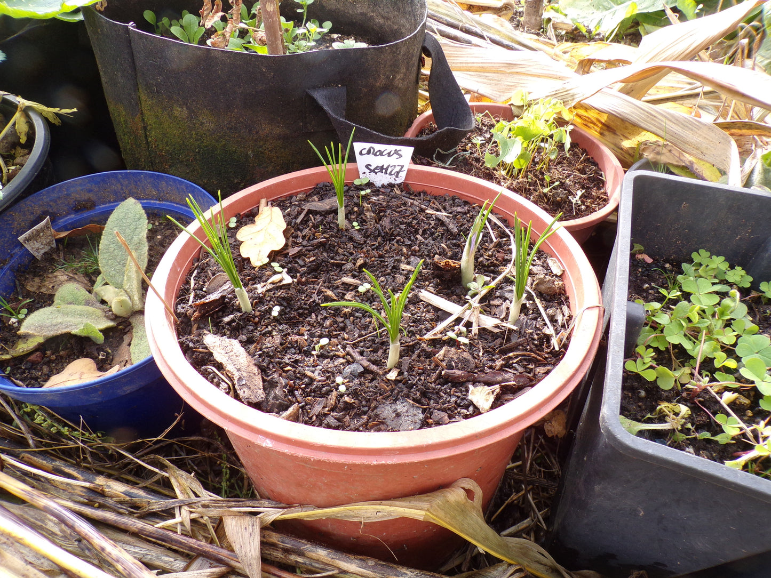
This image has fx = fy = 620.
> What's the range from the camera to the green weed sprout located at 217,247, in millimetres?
381 millimetres.
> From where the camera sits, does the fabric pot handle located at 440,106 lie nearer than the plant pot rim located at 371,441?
no
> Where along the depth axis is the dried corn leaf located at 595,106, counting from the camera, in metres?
Somewhere near 0.625 metres.
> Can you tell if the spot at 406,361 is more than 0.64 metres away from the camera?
no
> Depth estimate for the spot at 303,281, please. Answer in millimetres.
The camera is 448 millimetres from the spot at 303,281.
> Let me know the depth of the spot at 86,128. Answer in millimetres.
About 659 millimetres from the camera.
